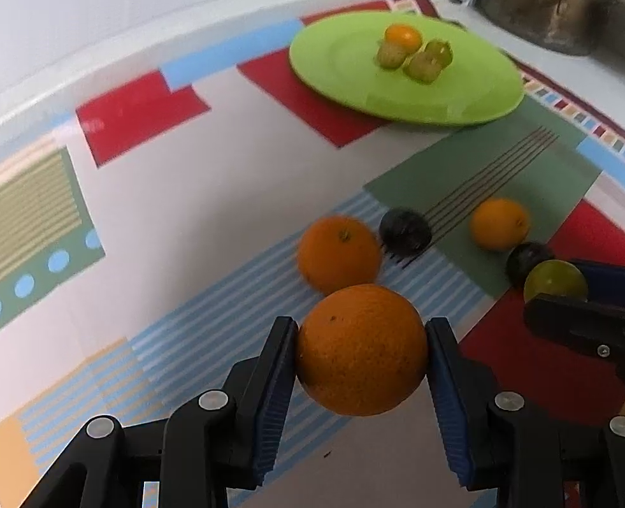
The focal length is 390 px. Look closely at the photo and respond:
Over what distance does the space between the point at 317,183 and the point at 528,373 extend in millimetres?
169

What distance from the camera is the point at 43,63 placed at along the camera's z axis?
0.25 meters

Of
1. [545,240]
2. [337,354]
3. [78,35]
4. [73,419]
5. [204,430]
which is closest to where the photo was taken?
[204,430]

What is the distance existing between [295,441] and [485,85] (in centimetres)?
32.5

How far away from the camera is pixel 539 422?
6.6 centimetres

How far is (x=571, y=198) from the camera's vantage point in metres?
0.24

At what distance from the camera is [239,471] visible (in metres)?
0.07

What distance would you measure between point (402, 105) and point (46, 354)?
11.92 inches

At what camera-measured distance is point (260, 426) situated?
77 mm

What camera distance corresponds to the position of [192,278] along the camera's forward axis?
0.21m

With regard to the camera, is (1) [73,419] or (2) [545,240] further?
(2) [545,240]

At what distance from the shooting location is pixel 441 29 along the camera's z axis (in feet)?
1.19

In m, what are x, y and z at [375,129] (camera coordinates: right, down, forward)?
(0.046, -0.094, 0.281)

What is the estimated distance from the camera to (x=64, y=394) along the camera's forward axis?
6.59 inches

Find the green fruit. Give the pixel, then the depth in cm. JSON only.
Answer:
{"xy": [553, 281], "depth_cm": 13.5}

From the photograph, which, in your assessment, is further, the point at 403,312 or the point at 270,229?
the point at 270,229

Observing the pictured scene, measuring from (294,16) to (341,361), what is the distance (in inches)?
14.92

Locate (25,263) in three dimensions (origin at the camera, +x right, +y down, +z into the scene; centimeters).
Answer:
(-19.4, 1.0, 21.2)
